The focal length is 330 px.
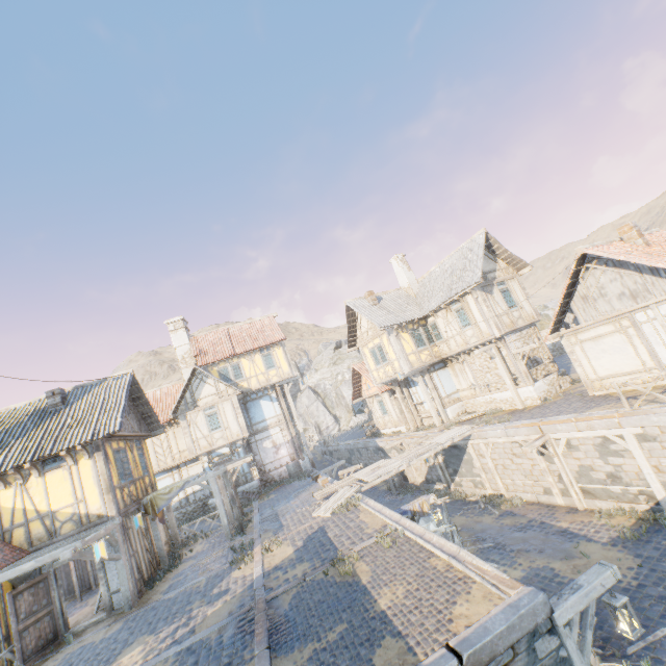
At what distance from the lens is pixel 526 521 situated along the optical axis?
13.5 metres

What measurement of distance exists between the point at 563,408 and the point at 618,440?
3.53 m

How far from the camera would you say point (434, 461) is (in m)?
19.8

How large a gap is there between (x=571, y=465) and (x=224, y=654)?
13188 millimetres

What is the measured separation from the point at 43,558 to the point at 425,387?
60.8ft

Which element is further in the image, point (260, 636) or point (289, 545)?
point (289, 545)

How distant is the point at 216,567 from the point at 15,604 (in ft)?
19.1

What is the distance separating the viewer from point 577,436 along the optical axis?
40.9 ft

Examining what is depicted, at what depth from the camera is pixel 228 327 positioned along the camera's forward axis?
2797 centimetres

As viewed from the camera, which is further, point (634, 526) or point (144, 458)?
point (144, 458)

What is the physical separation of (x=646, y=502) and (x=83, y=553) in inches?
696

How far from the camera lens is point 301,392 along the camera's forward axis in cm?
6444

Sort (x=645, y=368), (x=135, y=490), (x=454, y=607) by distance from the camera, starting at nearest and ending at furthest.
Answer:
(x=454, y=607)
(x=645, y=368)
(x=135, y=490)

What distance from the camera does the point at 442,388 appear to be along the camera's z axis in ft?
71.4

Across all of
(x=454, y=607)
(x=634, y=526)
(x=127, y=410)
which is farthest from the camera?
(x=127, y=410)

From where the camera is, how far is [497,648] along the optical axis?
4.82 m

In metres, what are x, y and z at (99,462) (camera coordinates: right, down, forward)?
(-8.74, 4.85, 12.46)

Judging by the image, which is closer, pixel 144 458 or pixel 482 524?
pixel 482 524

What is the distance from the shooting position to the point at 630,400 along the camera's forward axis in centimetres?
1248

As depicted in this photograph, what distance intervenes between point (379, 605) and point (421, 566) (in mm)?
1275

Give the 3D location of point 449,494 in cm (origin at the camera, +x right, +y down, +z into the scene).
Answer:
(667, 930, 1914)

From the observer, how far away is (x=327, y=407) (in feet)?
202

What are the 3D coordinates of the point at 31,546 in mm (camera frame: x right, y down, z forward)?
(-10263, 7285, 11344)
